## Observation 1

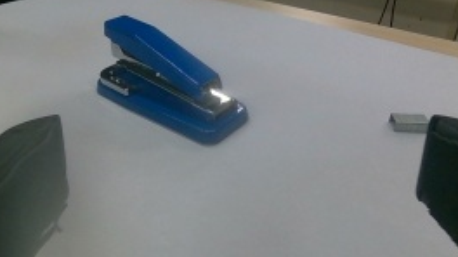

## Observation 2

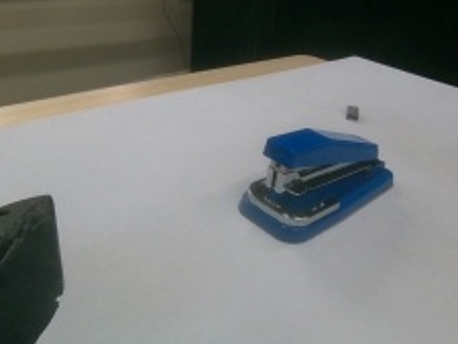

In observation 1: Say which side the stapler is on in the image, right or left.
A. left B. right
A.
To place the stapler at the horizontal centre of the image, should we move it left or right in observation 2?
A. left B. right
A.
